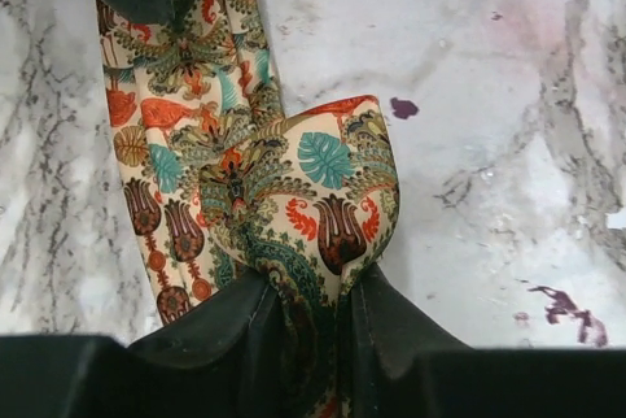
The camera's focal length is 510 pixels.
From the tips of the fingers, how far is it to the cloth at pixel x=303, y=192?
Approx. 0.039 metres

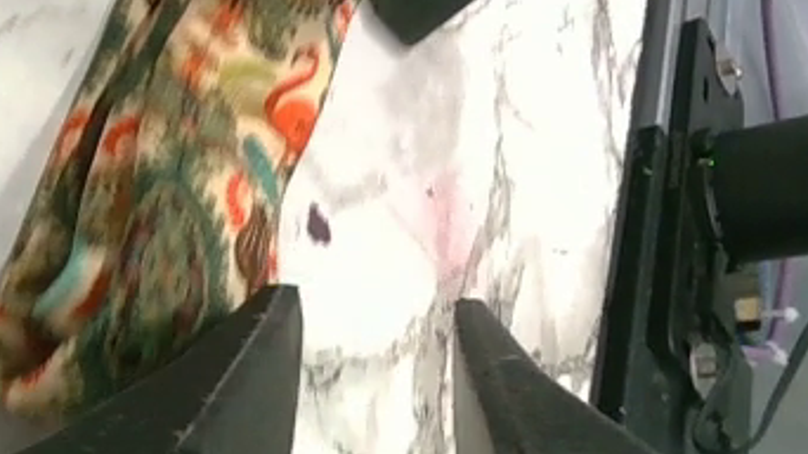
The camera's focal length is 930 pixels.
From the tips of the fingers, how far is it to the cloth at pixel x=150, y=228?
Approx. 0.038 metres

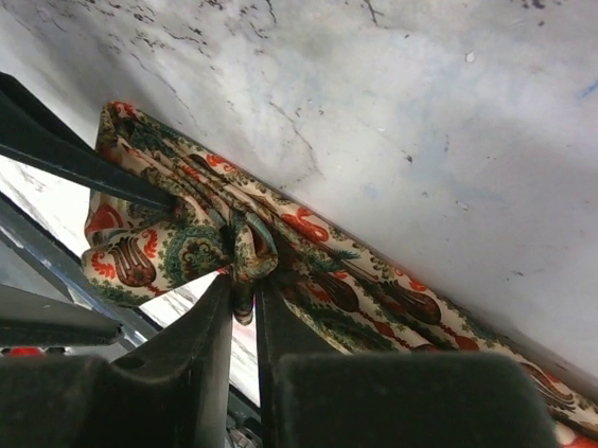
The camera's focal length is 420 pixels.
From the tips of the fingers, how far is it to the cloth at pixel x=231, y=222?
Approx. 0.027 metres

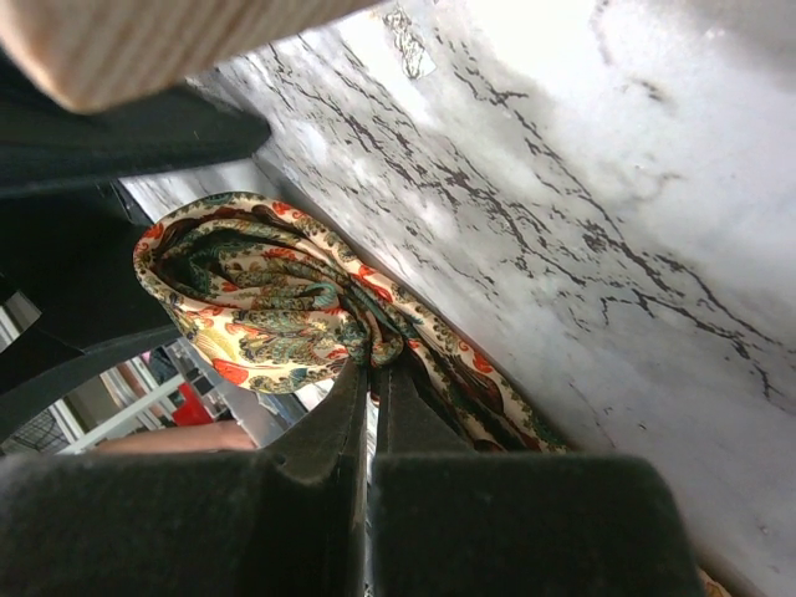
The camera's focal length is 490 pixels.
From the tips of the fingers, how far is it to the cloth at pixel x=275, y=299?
Approx. 0.038 metres

